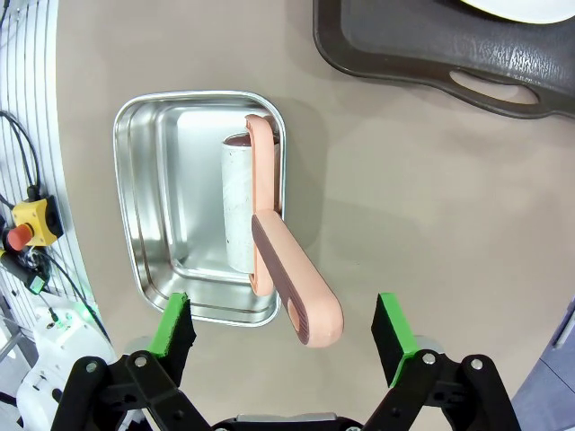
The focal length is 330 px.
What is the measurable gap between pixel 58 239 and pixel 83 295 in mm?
126

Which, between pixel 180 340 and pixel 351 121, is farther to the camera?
pixel 351 121

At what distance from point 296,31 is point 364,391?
1.290 ft

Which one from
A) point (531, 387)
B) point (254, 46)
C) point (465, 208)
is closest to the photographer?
point (254, 46)

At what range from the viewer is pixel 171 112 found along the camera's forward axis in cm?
24.6

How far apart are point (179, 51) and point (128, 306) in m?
0.286

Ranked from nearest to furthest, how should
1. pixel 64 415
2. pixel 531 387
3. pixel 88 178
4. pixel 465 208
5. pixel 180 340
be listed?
1. pixel 64 415
2. pixel 180 340
3. pixel 465 208
4. pixel 88 178
5. pixel 531 387

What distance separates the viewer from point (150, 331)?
0.359 meters

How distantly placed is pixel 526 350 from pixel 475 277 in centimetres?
16.9

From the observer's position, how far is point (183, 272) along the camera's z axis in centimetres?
30.4

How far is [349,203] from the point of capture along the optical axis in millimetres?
266

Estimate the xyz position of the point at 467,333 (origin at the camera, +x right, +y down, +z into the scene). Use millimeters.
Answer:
(198, 124, 308)

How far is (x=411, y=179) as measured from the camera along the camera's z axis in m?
0.252

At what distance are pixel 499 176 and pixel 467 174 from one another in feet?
0.106

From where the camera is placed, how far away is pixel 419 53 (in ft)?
0.681

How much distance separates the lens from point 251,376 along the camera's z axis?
0.368 metres

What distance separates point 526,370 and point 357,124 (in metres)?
0.403

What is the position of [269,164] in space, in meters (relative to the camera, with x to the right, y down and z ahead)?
(-0.012, -0.036, 0.202)

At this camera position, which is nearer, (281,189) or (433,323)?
(281,189)

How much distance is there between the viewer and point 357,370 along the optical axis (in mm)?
345

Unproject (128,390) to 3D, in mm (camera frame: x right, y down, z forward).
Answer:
(-50, 53, 84)

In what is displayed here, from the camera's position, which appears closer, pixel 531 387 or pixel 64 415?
pixel 64 415

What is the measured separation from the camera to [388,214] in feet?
0.873
